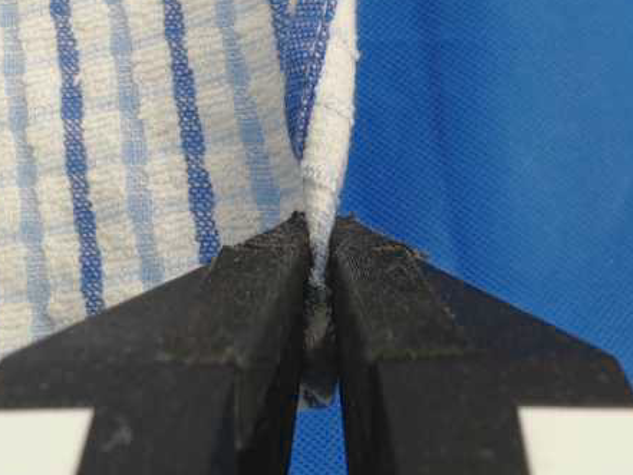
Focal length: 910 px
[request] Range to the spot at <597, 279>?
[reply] The distance from the camera to the spot at <597, 279> is 20.6 cm.
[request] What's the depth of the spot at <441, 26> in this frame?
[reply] The spot at <441, 26> sits 21.6 cm from the camera.
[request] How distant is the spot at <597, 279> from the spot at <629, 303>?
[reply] The estimated distance from the spot at <597, 279> to the spot at <629, 303> is 0.9 cm.
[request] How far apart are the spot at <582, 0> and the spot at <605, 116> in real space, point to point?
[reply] The real-world distance between the spot at <582, 0> and the spot at <605, 116> is approximately 3.0 cm.
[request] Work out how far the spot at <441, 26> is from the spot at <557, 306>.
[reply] Measured point to point, the spot at <441, 26> and the spot at <557, 306> are 7.1 cm apart.
